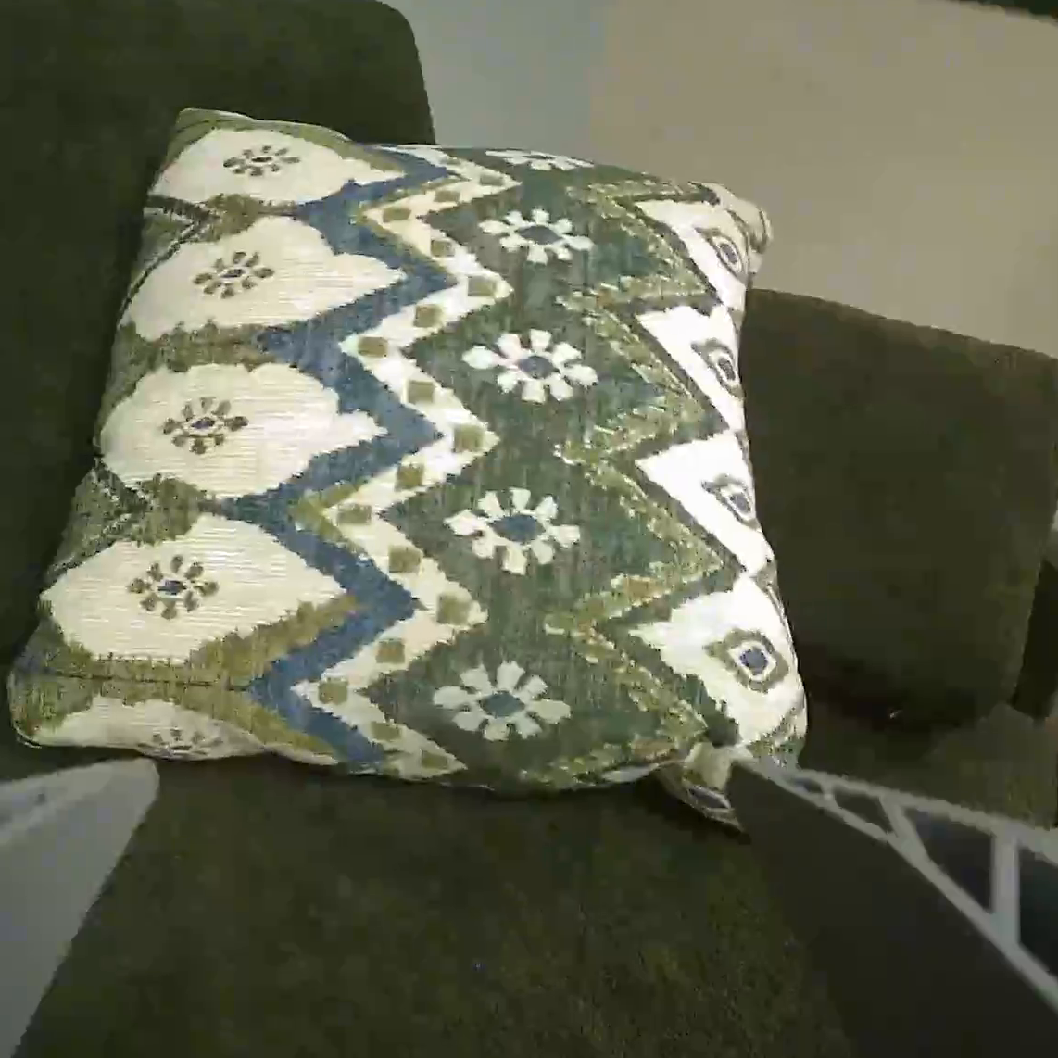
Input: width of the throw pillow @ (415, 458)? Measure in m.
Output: I'd estimate 0.341 meters.
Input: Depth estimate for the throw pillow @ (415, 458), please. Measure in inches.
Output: About 16.4 inches.
